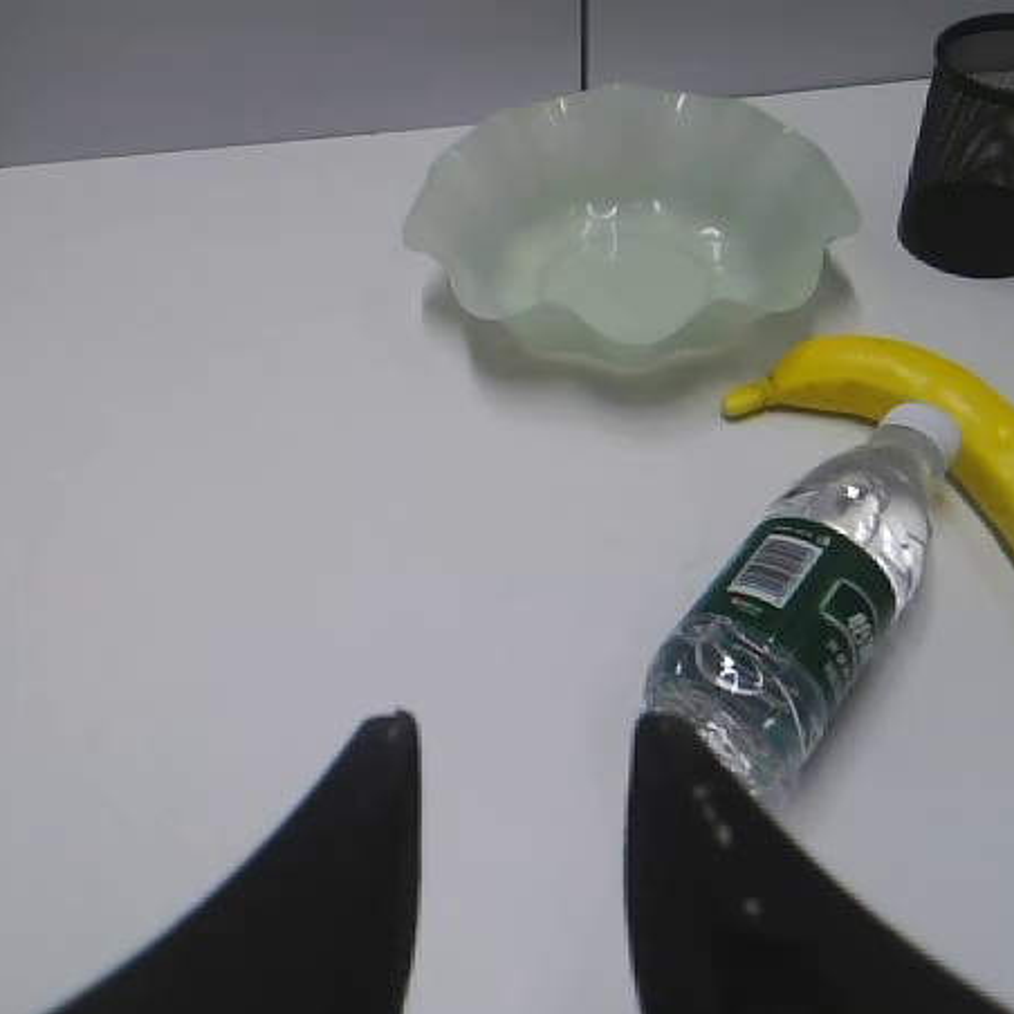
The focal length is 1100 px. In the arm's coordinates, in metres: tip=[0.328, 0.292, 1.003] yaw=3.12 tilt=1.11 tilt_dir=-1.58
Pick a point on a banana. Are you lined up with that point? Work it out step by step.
Banana: pixel (1001, 447)
Spot straight below the gripper: below the image
Gap right in the image ≈ 0.188 m
Gap up in the image ≈ 0.258 m
Image right, in the arm's axes = (cos(yaw), sin(yaw)) = (cos(3.12), sin(3.12)) = (-1.000, 0.022)
Image up, in the arm's axes = (-sin(yaw), cos(yaw)) = (-0.022, -1.000)
Move = gap right × image right + gap up × image up = 0.188 × (-1.000, 0.022) + 0.258 × (-0.022, -1.000) = (-0.194, -0.254) m
Target = tip + move = (0.328, 0.292) + (-0.194, -0.254) = (0.134, 0.038) m
Length of the move = √((-0.194)² + (-0.254)²) = 0.320 m
Lined up (within 0.02 m)? 0.320 ≥ 0.02, so no
